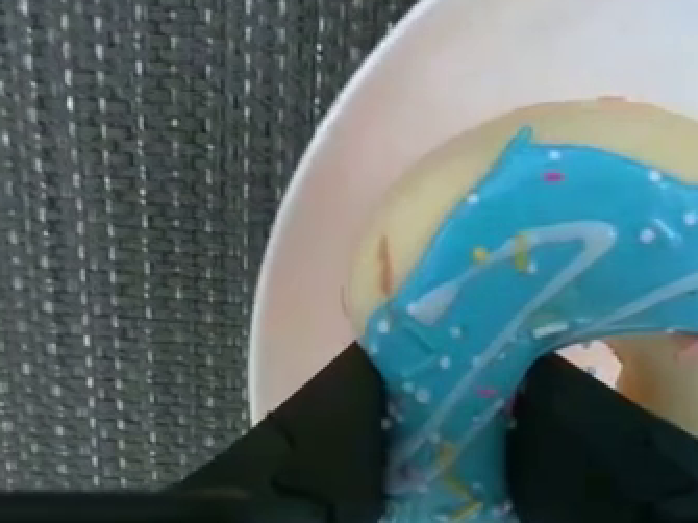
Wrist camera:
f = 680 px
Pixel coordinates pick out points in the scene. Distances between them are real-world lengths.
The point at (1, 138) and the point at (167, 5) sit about 4.5 cm from each other.
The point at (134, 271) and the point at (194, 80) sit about 4.3 cm from each other.
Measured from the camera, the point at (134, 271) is 14.9 cm away.
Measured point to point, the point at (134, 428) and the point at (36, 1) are 9.4 cm apart.
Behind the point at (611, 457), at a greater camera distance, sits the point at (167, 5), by 6.7 cm.
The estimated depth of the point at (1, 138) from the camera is 14.2 cm.
